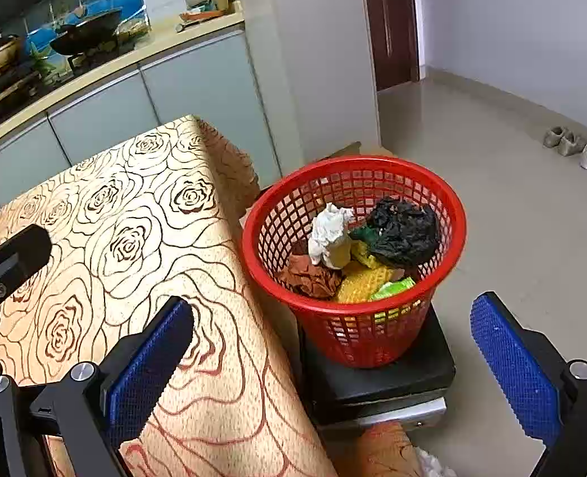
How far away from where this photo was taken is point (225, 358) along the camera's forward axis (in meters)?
0.232

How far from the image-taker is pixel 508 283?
0.925 metres

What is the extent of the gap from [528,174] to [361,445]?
1.417 meters

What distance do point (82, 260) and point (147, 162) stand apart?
0.197 metres

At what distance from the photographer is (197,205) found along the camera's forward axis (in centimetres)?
37.2

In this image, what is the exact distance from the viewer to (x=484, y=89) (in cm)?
176.2

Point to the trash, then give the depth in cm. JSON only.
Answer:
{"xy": [364, 247], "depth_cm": 35.7}

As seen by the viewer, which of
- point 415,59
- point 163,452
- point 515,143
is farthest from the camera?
point 415,59

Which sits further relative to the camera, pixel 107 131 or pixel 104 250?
pixel 107 131

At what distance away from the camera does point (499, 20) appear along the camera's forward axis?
139.3 centimetres

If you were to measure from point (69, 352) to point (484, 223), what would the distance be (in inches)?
49.32

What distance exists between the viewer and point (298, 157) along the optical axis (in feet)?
3.861

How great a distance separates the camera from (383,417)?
1.390 ft

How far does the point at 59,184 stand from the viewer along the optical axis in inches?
20.75

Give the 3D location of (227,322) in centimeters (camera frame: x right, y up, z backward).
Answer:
(-5.0, -6.3, -25.4)

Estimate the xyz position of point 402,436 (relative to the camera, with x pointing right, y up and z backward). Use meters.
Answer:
(0.096, -0.190, -0.277)

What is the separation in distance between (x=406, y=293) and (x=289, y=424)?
0.408ft

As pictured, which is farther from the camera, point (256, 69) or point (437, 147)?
point (437, 147)

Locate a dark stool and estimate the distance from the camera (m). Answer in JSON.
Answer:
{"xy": [380, 383], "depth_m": 0.376}
